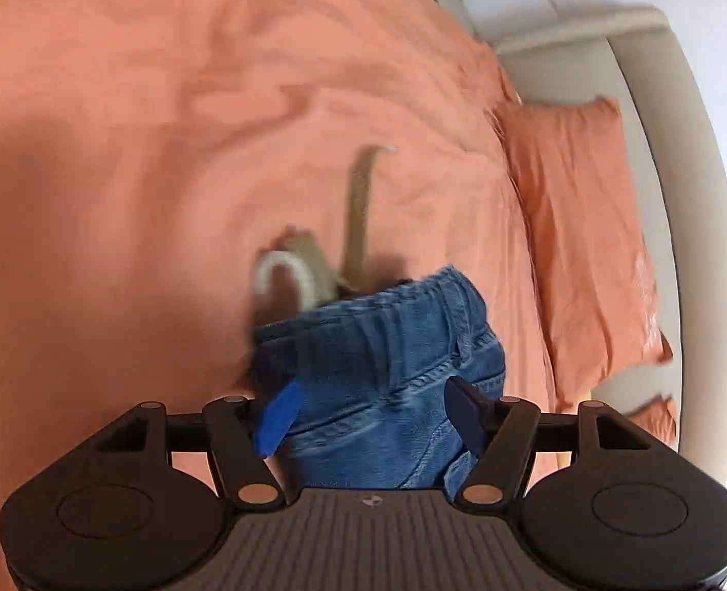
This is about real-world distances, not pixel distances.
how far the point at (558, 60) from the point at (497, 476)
1080 millimetres
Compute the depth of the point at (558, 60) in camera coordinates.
767 millimetres
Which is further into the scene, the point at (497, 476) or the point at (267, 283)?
The point at (267, 283)
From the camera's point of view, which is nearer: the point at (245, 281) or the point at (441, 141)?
The point at (245, 281)
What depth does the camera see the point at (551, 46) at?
767 millimetres
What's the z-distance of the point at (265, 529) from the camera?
52 millimetres
